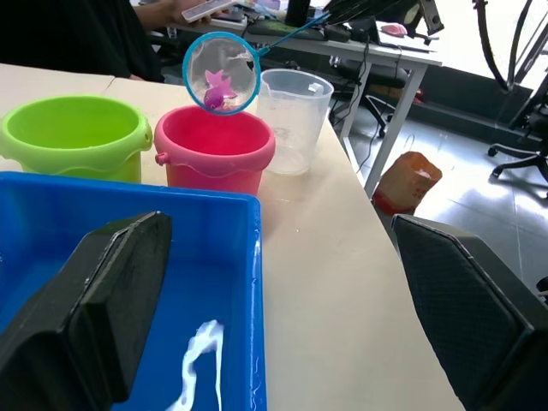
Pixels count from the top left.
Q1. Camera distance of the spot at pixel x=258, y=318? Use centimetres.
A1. Roughly 18.7cm from the viewpoint.

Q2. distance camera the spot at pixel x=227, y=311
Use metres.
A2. Looks like 0.255m.

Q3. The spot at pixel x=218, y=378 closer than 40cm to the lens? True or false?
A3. True

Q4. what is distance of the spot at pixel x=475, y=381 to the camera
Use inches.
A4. Close to 2.6in.

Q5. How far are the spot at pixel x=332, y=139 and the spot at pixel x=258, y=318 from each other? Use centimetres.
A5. Roughly 43.4cm in a straight line.

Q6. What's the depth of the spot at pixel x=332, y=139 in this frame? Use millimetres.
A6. 570mm, roughly.

